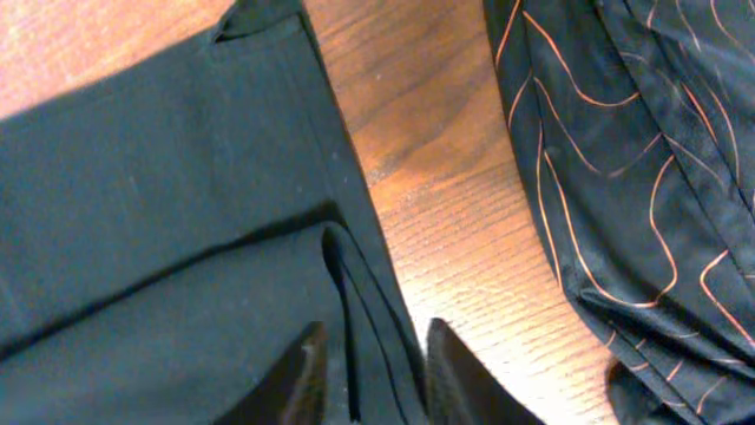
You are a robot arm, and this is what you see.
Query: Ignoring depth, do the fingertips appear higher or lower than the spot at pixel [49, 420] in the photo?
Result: higher
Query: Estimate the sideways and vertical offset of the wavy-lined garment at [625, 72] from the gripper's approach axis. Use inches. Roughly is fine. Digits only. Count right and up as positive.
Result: [4, 2]
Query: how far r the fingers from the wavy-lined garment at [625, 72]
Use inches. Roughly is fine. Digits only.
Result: 6
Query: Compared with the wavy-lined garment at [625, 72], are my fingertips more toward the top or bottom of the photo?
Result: bottom
